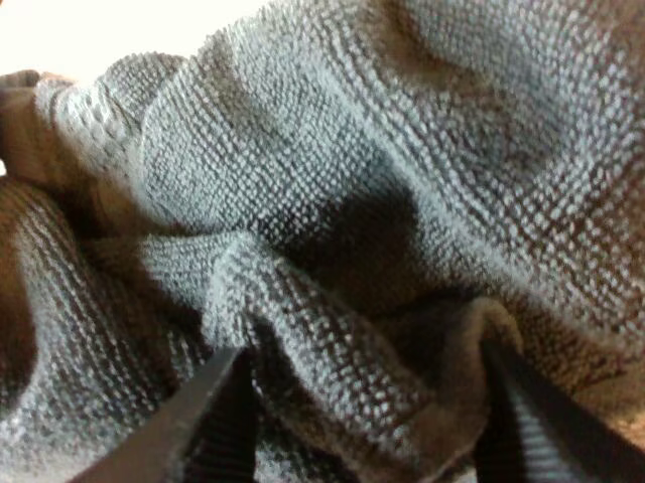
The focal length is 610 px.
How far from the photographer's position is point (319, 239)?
119 mm

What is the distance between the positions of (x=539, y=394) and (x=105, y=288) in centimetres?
8.9

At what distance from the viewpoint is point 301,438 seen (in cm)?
11.4

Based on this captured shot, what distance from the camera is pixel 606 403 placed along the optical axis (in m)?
0.112

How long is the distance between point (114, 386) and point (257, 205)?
0.154 ft

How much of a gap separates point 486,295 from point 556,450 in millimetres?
39

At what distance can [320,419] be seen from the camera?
10.7 cm

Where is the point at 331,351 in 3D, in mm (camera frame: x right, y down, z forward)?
(0, 17, 105)

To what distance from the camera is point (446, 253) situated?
11.3 cm

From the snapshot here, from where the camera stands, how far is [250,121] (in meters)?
0.121

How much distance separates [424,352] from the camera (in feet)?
0.384

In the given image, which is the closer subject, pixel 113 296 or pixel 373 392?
pixel 373 392

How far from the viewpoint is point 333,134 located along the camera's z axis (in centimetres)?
11.2

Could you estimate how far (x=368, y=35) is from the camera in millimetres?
106

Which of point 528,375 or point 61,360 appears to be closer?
point 528,375

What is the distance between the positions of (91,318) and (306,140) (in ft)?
0.191

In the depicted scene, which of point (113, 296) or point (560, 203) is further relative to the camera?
point (113, 296)

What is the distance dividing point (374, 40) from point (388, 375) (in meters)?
0.057

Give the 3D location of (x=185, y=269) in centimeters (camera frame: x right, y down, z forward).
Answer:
(-3.0, 0.4, 12.8)

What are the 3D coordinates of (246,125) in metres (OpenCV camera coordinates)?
(-0.016, -0.025, 0.121)

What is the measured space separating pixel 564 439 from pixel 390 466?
0.031m
